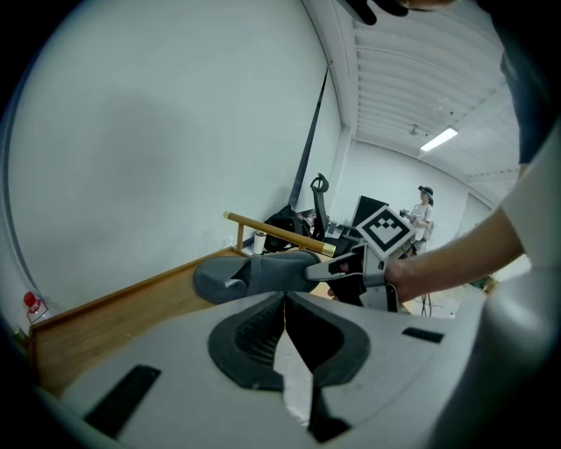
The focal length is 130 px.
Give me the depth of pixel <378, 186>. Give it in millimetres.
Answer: 3102 millimetres
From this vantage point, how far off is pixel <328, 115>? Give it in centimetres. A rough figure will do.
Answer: 149 centimetres
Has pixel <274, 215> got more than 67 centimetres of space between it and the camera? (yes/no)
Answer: yes
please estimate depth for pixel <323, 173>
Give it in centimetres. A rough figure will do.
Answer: 216 centimetres
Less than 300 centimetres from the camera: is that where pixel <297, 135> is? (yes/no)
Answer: yes
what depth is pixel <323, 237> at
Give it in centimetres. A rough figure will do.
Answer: 116 centimetres
